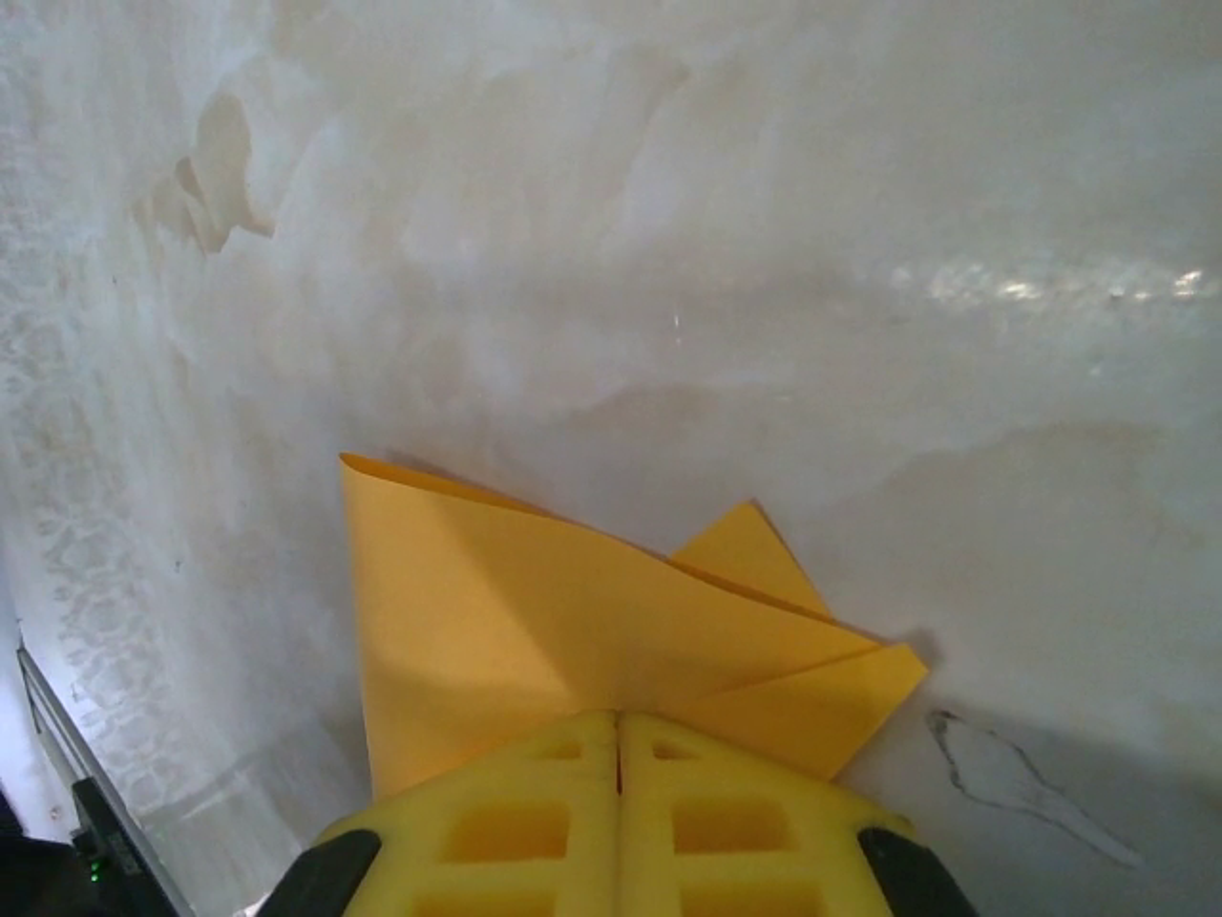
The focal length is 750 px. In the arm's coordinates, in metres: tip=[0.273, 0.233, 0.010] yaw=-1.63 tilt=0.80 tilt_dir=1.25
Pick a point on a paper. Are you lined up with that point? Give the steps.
Paper: at (506, 619)
Where the gripper would land, going straight down: (629, 742)
Gap right in the image ≈ -0.017 m
Gap up in the image ≈ 0.013 m
Image right, in the arm's axes = (cos(yaw), sin(yaw)) = (cos(-1.63), sin(-1.63)) = (-0.059, -0.998)
Image up, in the arm's axes = (-sin(yaw), cos(yaw)) = (0.998, -0.059)
Move = gap right × image right + gap up × image up = -0.017 × (-0.059, -0.998) + 0.013 × (0.998, -0.059) = (0.014, 0.016) m
New position = tip + move = (0.273, 0.233) + (0.014, 0.016) = (0.287, 0.249) m
Distance to move = √(0.014² + 0.016²) = 0.021 m
Lined up (within 0.02 m)? 0.021 ≥ 0.02, so no
